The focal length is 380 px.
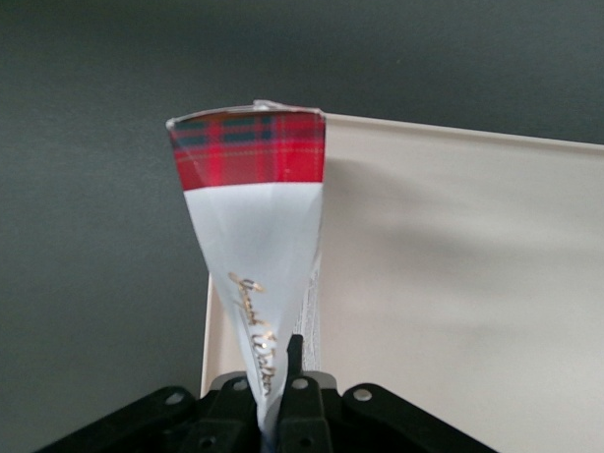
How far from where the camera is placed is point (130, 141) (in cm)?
25.3

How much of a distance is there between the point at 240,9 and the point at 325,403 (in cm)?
24.0

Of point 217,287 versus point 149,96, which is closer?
point 217,287

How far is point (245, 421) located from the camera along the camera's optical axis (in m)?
0.10

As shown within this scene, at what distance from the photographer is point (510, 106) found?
254mm

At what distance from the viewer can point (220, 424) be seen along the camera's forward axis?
0.09m

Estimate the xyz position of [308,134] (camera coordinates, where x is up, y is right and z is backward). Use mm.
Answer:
(22, 2, -93)

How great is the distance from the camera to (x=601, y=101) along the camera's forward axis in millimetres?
253

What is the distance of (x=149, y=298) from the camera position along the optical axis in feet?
0.86

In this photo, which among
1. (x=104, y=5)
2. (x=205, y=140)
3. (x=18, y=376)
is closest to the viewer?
(x=205, y=140)

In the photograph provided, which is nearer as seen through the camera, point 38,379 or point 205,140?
point 205,140

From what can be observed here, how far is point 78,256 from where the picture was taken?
0.26 m

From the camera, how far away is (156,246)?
260 mm

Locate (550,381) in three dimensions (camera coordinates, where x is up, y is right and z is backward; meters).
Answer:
(-0.111, 0.178, -0.269)

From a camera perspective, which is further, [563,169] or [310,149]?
[563,169]

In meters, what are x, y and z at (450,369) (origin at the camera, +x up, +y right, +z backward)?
(-0.102, 0.105, -0.268)

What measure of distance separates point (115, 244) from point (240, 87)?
13.5 centimetres

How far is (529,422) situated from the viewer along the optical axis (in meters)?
0.27

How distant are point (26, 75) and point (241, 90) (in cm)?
14.0

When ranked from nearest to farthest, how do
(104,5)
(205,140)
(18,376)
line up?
(205,140) → (104,5) → (18,376)

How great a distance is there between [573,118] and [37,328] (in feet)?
1.29

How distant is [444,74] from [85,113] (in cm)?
23.8

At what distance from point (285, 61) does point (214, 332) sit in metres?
0.19
